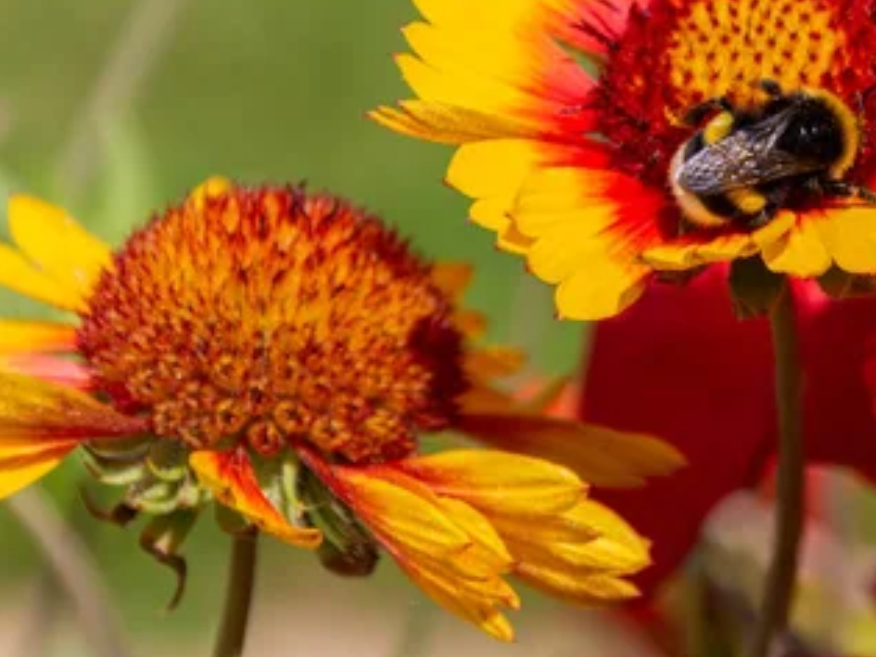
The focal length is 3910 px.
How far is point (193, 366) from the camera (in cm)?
31.8
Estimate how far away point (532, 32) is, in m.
0.327
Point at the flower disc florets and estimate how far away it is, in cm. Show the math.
Location: (276, 329)
Edges: (90, 299), (460, 357)
Apparent size = √((460 − 90)² + (357 − 299)²) = 375 px
Physical size ≈ 3.1 cm
Depth = focal length × physical size / apparent size = 3910 × 3.1 / 375 = 32.3 cm
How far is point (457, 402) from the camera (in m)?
0.334
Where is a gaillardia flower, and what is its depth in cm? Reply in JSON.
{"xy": [749, 34], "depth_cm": 33.0}
